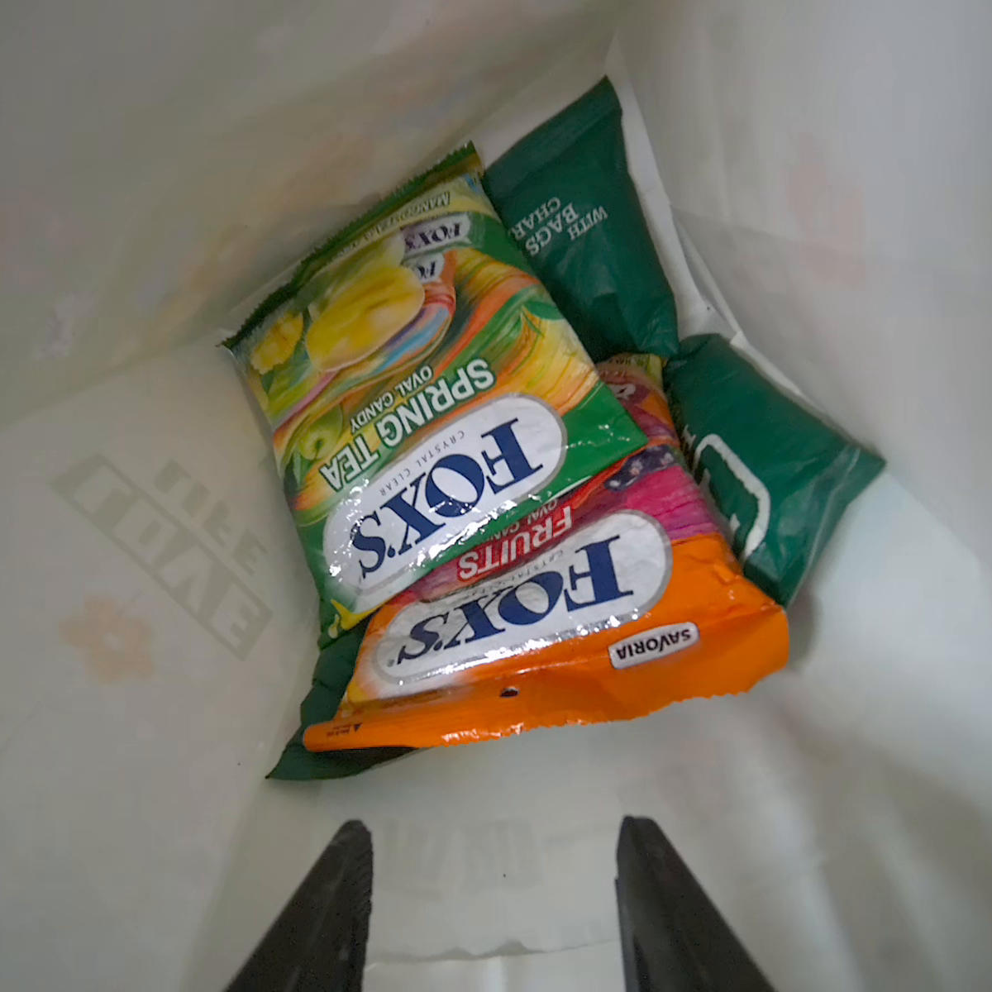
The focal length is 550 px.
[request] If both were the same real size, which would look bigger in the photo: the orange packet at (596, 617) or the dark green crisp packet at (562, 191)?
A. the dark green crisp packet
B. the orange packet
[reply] B
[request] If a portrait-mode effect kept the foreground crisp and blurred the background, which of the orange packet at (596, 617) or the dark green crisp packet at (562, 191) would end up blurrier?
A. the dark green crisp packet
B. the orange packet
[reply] A
